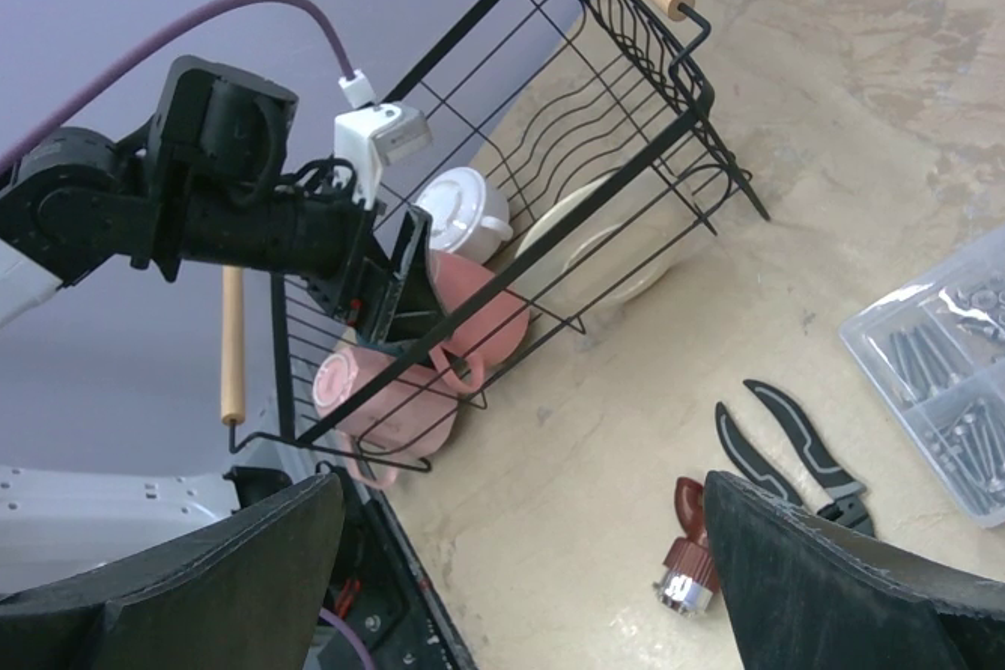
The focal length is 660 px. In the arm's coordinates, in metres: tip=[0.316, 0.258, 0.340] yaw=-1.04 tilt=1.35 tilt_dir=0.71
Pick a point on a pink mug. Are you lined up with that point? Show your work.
Pink mug: pixel (402, 420)
Going straight down, the gripper lands at: (871, 616)
Offset right in the image ≈ -0.321 m
Offset up in the image ≈ 0.177 m
Image right, in the arm's axes = (cos(yaw), sin(yaw)) = (cos(-1.04), sin(-1.04)) = (0.506, -0.862)
Image up, in the arm's axes = (-sin(yaw), cos(yaw)) = (0.862, 0.506)
Move = offset right × image right + offset up × image up = -0.321 × (0.506, -0.862) + 0.177 × (0.862, 0.506) = (-0.010, 0.366) m
Target = tip + move = (0.316, 0.258) + (-0.010, 0.366) = (0.306, 0.624) m
Length of the move = √((-0.010)² + 0.366²) = 0.366 m
Lined up (within 0.02 m)? 0.366 ≥ 0.02, so no
